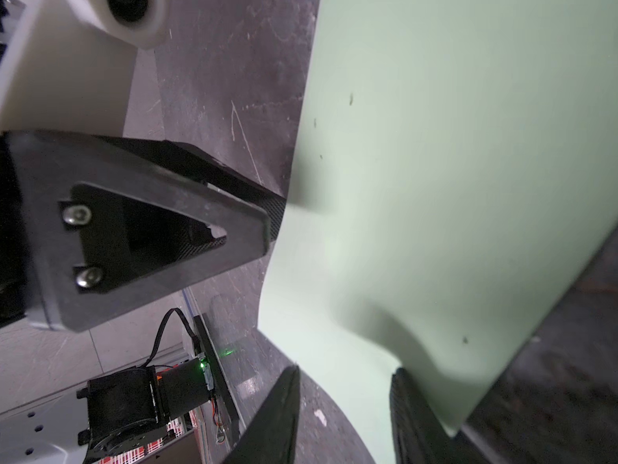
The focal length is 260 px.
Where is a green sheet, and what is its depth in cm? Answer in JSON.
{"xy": [496, 115], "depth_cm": 5.6}
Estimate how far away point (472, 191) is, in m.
0.064
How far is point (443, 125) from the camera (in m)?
0.064
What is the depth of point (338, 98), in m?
0.091
